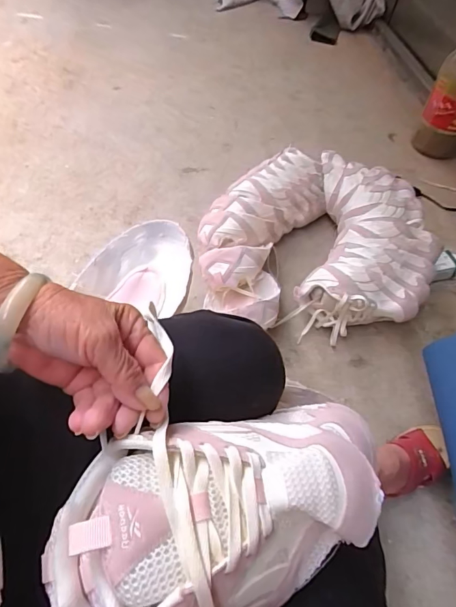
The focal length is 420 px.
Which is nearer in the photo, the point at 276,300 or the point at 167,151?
the point at 276,300

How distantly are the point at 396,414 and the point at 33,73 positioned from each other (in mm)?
1515

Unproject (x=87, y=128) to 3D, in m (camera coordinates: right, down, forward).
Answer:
(-0.408, -0.509, 1.220)

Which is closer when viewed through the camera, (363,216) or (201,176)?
(363,216)

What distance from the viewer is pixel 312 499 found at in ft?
0.871

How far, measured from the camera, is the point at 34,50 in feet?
4.989

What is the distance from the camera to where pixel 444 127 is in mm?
1140

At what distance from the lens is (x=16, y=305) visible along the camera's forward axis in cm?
25.0

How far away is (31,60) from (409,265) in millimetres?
1453

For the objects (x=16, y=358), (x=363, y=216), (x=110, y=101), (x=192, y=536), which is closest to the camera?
(x=192, y=536)

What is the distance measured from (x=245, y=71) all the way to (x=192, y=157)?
0.516 metres

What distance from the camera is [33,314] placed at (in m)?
0.252

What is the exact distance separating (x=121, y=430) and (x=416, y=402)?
2.236ft

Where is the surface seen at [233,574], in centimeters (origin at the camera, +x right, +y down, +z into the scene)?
(0.3, 15.7, 24.2)

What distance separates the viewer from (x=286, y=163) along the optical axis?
0.990 m

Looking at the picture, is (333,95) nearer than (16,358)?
No

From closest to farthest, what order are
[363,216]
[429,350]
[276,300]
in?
[429,350]
[276,300]
[363,216]

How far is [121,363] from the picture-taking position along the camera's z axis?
259mm

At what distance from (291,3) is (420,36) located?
56.4 centimetres

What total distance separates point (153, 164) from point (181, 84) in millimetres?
437

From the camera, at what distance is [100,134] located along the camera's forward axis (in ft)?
3.976

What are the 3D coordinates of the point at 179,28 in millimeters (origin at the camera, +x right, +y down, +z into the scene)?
(-188, -1075, 1643)

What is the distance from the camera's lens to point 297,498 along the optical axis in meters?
0.265
